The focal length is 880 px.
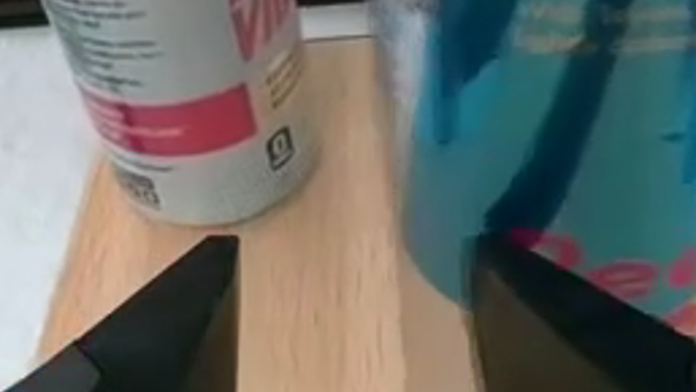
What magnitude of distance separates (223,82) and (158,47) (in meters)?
0.019

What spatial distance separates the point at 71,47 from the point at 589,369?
0.452ft

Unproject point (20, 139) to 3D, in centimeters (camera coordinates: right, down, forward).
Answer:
(-18.3, -3.1, 47.5)

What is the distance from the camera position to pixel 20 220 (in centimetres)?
43.3

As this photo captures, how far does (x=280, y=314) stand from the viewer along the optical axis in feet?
0.670

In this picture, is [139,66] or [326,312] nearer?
[139,66]

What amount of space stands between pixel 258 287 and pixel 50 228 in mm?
252

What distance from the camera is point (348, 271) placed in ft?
0.691

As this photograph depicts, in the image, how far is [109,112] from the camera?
0.193 meters

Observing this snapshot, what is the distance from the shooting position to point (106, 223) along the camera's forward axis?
231 millimetres

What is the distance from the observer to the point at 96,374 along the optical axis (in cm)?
6.9

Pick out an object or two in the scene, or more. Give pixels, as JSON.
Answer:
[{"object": "can", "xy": [618, 28]}]

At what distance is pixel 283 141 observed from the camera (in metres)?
0.218

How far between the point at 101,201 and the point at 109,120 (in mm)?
46

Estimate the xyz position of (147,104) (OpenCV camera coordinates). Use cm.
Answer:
(-4.5, -2.0, 19.0)

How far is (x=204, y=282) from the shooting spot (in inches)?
3.54
